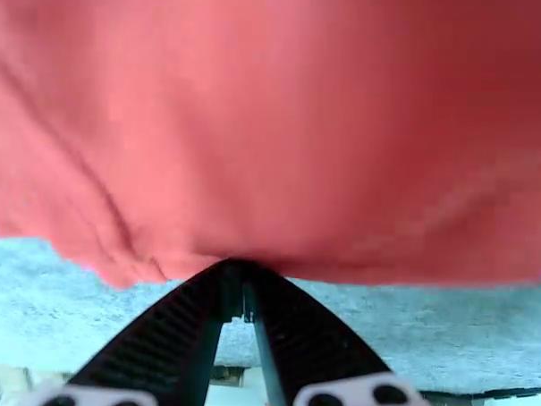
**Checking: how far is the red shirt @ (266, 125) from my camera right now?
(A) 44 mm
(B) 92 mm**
B

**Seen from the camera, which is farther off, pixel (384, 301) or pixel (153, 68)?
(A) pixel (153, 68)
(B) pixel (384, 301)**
B

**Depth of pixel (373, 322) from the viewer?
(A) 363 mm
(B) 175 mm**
B

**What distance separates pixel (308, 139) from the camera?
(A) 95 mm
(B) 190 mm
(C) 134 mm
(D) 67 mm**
A

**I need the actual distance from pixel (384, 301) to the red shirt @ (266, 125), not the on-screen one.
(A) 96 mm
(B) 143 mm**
A

